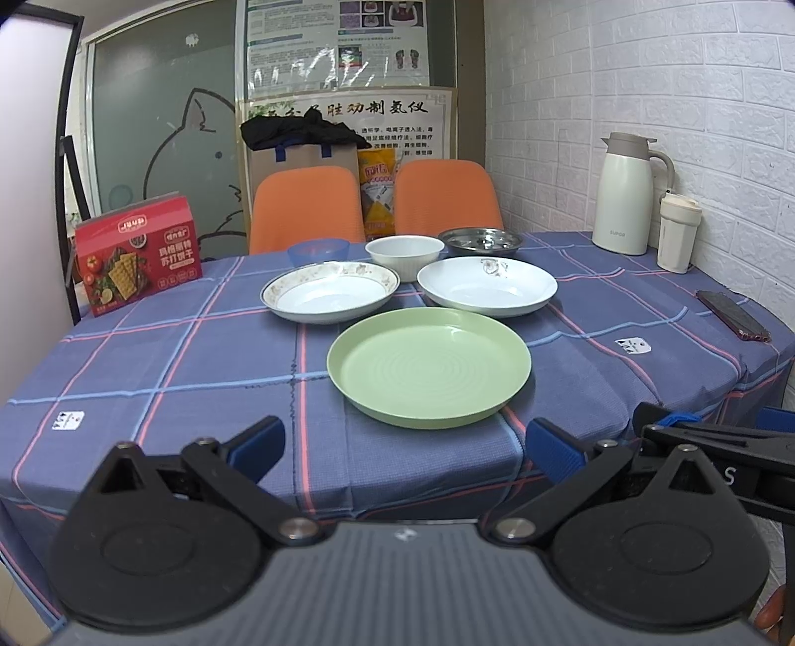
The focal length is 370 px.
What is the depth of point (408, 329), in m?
0.390
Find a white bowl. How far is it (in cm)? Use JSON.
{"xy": [412, 261], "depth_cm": 48.3}
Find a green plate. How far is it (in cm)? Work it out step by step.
Location: (418, 366)
Endpoints: (327, 368), (530, 368)
Span in pixels = 530 − 327 = 203 px
Real span ≈ 17.2 cm
Depth = focal length × real span / span in pixels = 370 × 17.2 / 203 = 31.3 cm
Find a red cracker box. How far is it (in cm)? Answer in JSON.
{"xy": [139, 250], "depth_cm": 47.9}
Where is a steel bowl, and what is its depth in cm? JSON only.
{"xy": [492, 238], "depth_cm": 60.5}
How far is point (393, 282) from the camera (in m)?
0.459
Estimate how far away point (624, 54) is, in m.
0.583
